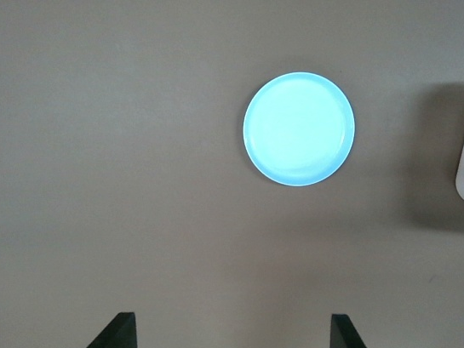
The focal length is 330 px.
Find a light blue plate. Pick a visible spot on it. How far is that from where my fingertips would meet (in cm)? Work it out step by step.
Where the fingertips would meet: pixel (233, 332), depth: about 16.4 cm
Light blue plate: pixel (299, 122), depth: about 56.2 cm
Ahead = object depth - fingertip depth = 56.2 - 16.4 = 39.8 cm
Right of the fingertips: about 8.8 cm
Down from the fingertips: about -20.7 cm
Straight-line distance = sqrt(ahead^2 + right^2 + down^2) = sqrt(39.8^2 + 8.8^2 + (-20.7)^2) = 45.7 cm
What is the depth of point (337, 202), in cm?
59.6
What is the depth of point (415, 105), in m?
0.56
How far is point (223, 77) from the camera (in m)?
0.55
